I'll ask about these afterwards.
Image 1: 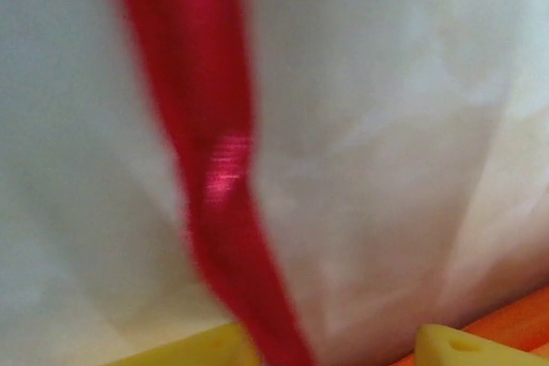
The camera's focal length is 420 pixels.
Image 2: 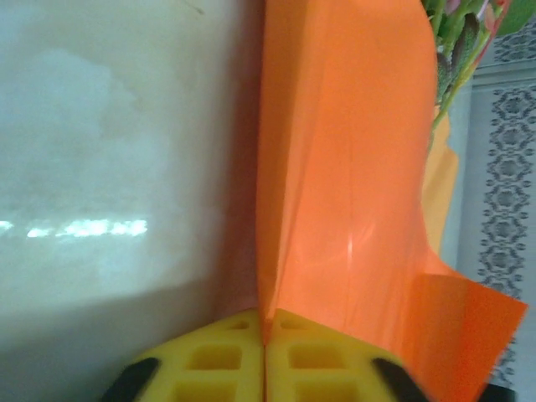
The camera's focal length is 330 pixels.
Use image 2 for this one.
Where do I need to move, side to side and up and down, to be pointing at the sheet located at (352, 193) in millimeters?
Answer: right: 35, up: 18
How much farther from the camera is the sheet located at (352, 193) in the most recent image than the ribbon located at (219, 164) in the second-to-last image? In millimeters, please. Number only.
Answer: 73
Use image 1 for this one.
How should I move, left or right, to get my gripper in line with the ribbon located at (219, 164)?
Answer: left
